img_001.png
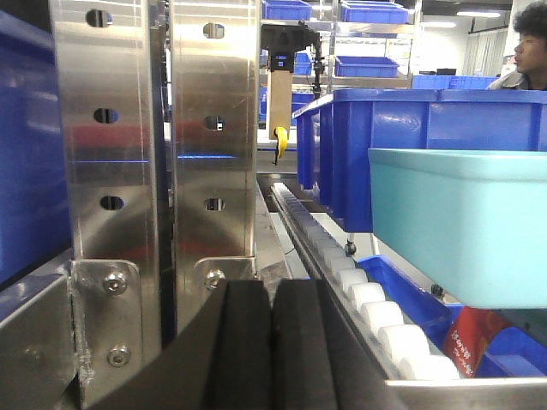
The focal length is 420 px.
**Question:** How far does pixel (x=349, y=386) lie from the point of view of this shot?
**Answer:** 7.6 centimeters.

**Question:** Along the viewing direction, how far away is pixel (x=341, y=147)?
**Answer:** 52.5 centimeters.

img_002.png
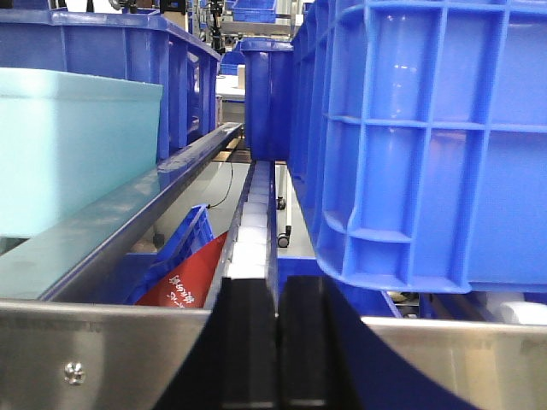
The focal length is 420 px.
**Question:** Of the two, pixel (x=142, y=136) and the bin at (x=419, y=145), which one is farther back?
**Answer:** Pixel (x=142, y=136).

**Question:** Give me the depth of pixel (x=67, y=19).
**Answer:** 43.8 centimeters.

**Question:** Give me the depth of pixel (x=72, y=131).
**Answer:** 29.3 centimeters.

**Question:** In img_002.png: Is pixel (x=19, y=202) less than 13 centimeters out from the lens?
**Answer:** No.

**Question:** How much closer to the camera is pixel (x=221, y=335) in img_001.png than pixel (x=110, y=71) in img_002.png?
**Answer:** 37.2 centimeters.

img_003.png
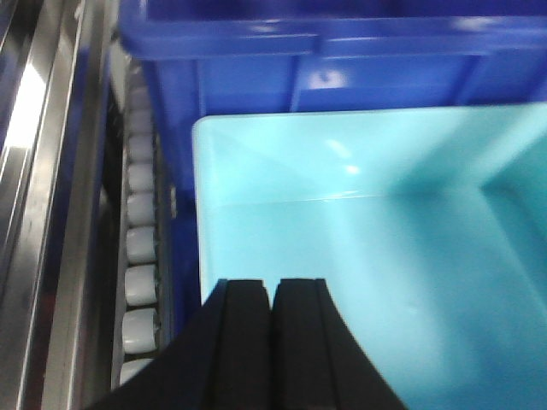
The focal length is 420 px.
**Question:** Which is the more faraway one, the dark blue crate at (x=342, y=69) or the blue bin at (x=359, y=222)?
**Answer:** The blue bin.

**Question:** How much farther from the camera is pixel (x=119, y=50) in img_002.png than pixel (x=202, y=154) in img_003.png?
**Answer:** 15.1 centimeters.

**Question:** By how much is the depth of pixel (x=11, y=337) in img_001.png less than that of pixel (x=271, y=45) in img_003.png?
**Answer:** 4.8 centimeters.

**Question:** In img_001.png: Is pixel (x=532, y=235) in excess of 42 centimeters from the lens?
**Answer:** No.

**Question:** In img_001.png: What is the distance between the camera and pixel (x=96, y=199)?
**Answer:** 23.9 centimeters.

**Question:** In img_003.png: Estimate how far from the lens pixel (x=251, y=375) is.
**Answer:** 8.0 centimeters.

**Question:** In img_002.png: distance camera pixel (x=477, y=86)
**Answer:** 18.9 centimeters.

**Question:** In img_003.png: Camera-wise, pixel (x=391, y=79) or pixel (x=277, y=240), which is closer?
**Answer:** Pixel (x=391, y=79).

